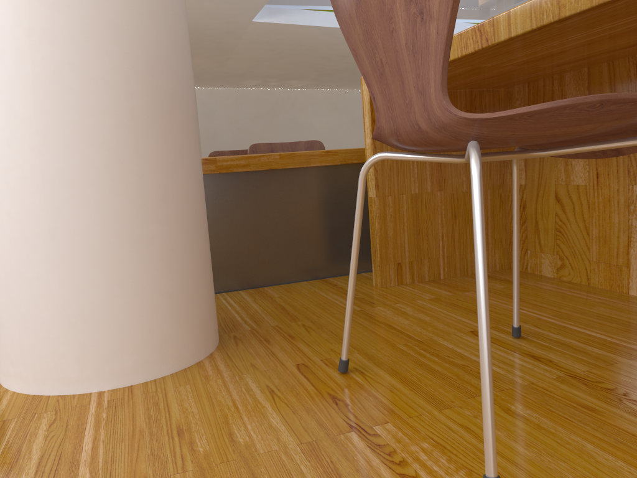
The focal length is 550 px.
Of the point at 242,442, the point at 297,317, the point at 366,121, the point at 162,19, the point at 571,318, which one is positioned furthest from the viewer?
the point at 366,121

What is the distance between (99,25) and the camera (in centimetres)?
90

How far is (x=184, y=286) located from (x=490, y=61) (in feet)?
2.59

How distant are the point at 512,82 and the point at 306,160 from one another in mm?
639

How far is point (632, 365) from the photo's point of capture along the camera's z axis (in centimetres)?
89

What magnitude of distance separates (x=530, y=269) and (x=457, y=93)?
564mm

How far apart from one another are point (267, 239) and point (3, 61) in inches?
37.5

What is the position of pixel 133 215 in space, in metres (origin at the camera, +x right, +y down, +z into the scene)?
(-0.32, -0.04, 0.95)

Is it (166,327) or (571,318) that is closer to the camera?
(166,327)

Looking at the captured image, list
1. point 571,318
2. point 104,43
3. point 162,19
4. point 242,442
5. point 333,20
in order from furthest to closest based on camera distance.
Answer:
1. point 333,20
2. point 571,318
3. point 162,19
4. point 104,43
5. point 242,442

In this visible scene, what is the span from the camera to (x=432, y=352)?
3.35 ft

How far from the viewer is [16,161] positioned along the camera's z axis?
2.95 ft

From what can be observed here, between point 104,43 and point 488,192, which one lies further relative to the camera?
point 488,192

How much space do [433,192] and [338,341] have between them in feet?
2.18

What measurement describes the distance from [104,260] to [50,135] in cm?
22

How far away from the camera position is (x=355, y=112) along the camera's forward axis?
43.9 ft

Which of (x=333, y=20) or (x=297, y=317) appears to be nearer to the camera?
(x=297, y=317)

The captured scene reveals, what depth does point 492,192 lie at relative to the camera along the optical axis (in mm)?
1683

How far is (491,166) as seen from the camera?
5.49 ft

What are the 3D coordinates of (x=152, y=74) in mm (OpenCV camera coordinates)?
(-290, -287, 966)

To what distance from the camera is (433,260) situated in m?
1.64

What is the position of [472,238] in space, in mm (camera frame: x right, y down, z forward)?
(467, -3, 1673)

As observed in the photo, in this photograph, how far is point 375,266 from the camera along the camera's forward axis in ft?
5.25
